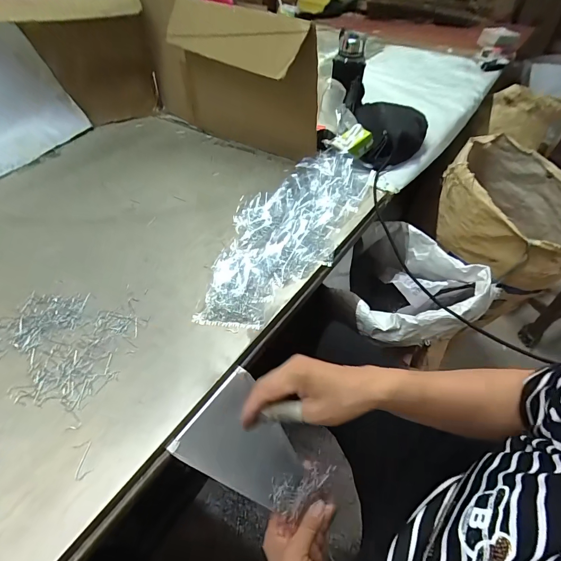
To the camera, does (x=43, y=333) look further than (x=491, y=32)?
No

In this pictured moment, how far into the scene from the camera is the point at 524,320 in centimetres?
143.2

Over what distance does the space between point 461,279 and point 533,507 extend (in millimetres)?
499

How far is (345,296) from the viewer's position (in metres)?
0.657

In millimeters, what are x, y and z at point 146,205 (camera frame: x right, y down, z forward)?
(-260, -145, 642)

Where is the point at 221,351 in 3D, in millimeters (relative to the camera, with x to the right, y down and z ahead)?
(-75, 90, 420)

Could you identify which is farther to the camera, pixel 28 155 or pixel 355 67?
pixel 355 67

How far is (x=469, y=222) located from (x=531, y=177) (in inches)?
12.28

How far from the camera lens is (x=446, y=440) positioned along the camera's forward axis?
0.412m

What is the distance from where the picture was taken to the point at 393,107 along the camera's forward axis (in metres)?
0.804

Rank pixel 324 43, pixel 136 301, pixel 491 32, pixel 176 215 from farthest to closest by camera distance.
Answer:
pixel 324 43, pixel 491 32, pixel 176 215, pixel 136 301

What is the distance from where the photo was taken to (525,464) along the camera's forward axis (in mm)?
259

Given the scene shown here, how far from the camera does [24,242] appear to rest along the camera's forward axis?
0.578 meters

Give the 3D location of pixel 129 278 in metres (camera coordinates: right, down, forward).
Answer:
(-0.229, -0.003, 0.504)

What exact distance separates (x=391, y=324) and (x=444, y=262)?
0.610 feet

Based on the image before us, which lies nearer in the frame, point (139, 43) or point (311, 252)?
point (311, 252)

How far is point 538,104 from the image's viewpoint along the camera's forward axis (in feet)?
4.386

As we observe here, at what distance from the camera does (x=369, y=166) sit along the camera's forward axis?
2.353 feet

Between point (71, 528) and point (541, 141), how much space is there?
2.014 m

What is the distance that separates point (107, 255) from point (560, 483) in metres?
0.594

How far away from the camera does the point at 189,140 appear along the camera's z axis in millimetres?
827

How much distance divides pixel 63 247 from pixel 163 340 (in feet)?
0.947

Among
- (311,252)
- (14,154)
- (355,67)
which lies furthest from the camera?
(355,67)
